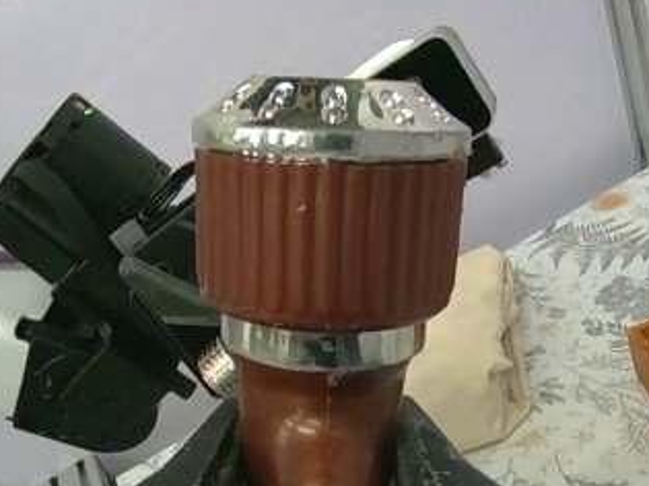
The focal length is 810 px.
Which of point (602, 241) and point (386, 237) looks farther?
point (602, 241)

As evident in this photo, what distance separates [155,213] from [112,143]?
0.111ft

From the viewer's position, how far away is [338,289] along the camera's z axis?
0.11m

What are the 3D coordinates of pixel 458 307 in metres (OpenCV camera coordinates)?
(0.108, 0.053, 0.649)

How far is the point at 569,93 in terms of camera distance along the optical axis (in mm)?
911

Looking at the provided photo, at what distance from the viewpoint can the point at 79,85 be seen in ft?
2.33

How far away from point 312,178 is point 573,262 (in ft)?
2.35

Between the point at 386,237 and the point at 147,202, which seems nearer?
the point at 386,237

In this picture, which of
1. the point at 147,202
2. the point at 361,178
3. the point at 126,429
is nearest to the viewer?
the point at 361,178

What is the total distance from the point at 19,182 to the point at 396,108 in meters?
0.26

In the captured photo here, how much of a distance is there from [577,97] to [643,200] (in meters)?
0.15

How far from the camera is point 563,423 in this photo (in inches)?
23.14

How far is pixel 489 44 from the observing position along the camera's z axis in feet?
2.81

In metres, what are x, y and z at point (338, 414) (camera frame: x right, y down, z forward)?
(0.002, 0.025, 0.116)

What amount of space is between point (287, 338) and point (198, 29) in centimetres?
66.8

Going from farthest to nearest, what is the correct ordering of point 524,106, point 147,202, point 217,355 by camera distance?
point 524,106 > point 147,202 > point 217,355

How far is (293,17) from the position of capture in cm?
77.1

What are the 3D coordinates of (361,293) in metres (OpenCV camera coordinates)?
(0.005, 0.007, 0.110)

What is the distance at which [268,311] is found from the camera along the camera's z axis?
11.1cm

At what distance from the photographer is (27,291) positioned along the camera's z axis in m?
0.37

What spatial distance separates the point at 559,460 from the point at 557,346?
13.6cm

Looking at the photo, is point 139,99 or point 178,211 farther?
point 139,99

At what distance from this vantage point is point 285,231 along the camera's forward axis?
0.356 ft
